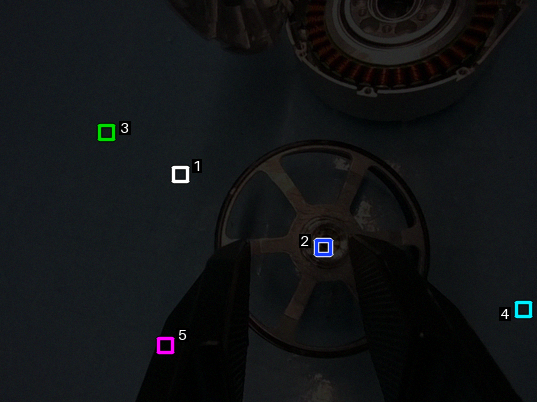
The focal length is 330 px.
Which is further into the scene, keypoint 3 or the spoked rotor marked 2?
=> It's keypoint 3.
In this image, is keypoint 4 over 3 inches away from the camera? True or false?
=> True.
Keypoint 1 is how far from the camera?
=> The depth is 7 inches.
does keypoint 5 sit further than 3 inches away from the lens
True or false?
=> False.
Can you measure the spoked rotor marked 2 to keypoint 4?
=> The distance is about 3 inches.
